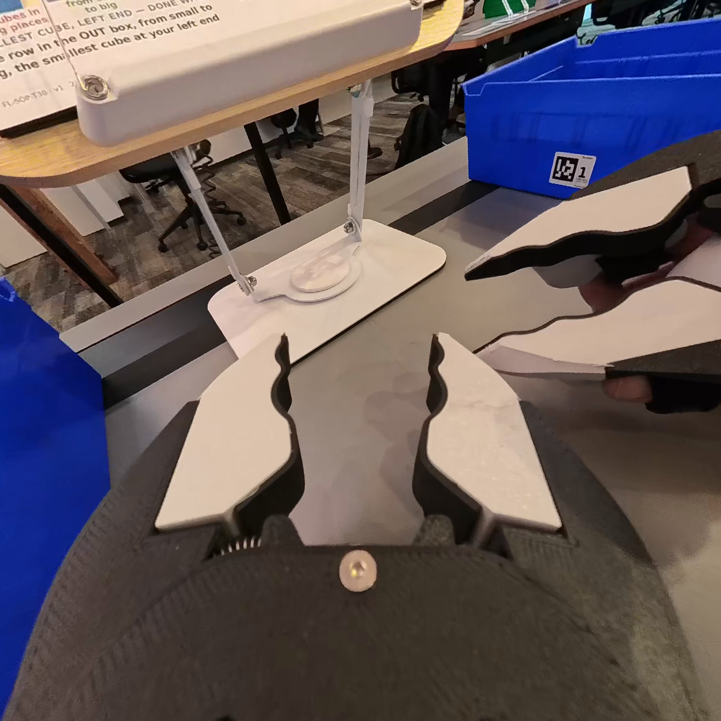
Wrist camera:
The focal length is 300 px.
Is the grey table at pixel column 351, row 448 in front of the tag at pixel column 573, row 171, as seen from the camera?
Yes
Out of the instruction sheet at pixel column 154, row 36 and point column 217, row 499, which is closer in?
Point column 217, row 499
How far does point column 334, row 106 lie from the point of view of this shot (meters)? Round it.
4.20 meters
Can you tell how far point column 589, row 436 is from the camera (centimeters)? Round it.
17 centimeters
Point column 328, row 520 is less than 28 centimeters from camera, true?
Yes
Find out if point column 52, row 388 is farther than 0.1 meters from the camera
Yes
